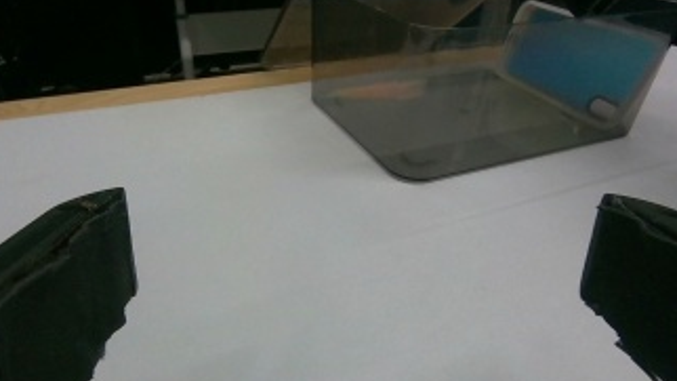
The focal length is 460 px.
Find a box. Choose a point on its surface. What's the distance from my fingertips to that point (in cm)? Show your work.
Where the fingertips would meet: pixel (354, 222), depth ≈ 11.4 cm
Box: pixel (467, 81), depth ≈ 26.6 cm
Ahead = object depth - fingertip depth = 26.6 - 11.4 = 15.2 cm
Right of the fingertips ≈ 7.9 cm
Down from the fingertips ≈ -7.2 cm
Straight-line distance = √(ahead² + right² + down²) = √(15.2² + 7.9² + (-7.2)²) = 18.6 cm
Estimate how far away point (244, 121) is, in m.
0.370
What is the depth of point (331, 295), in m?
0.217
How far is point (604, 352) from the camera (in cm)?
19.4
